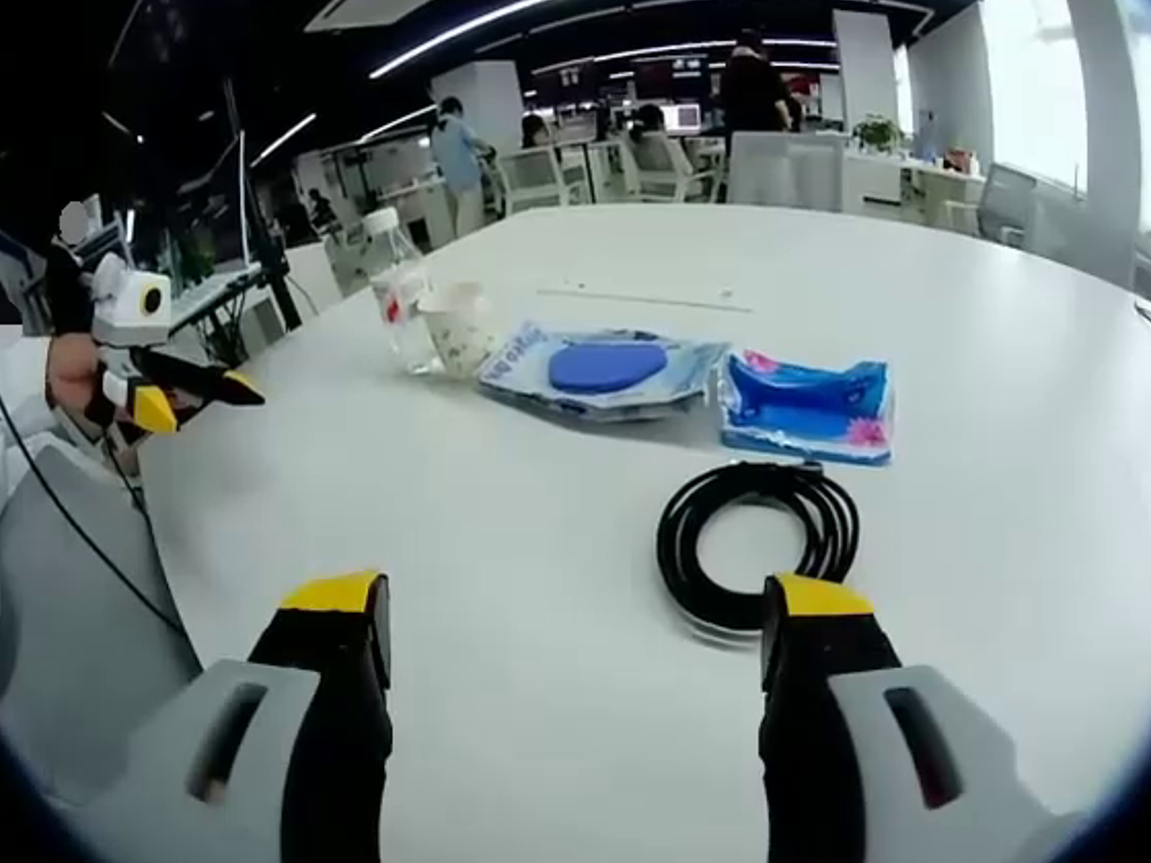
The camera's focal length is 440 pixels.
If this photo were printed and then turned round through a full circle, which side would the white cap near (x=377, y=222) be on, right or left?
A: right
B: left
B
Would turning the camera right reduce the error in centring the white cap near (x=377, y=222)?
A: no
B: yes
A
